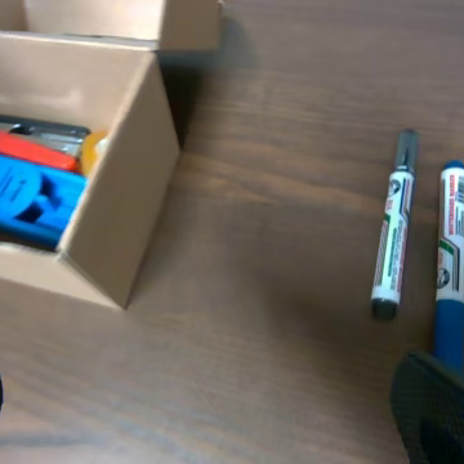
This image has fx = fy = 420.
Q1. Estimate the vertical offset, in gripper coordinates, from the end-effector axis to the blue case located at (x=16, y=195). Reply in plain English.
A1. It's 3.1cm down in the gripper's frame.

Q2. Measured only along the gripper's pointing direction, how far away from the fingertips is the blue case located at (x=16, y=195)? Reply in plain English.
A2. 21.1cm more.

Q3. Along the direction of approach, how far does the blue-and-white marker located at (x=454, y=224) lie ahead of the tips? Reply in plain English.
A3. Still 16.8cm.

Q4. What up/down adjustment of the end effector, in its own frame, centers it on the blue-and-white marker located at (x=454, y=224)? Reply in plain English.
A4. It's 3.4cm down.

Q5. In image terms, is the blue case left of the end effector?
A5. yes

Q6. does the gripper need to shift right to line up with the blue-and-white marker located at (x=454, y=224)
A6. yes

